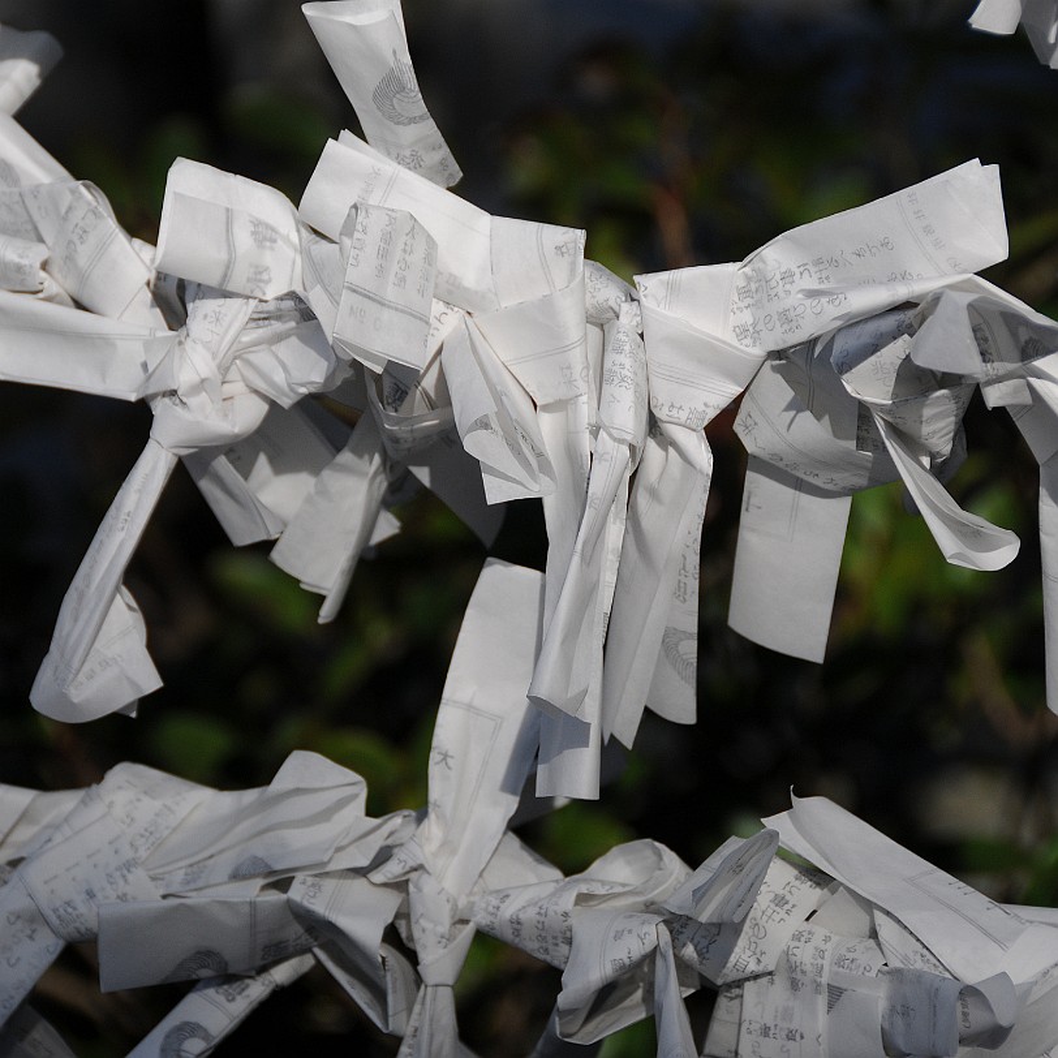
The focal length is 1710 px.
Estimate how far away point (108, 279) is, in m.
0.284
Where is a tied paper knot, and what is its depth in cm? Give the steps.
Pixel: (186, 420)
Opposite edges: (54, 717), (265, 306)
Size in pixels = √((265 − 54)² + (717 − 306)²) = 462 px
Physical size ≈ 7.5 cm
Distance from the camera = focal length × physical size ÷ size in pixels = 1710 × 7.5 ÷ 462 = 27.8 cm
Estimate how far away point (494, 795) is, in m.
0.290
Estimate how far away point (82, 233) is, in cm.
28.2
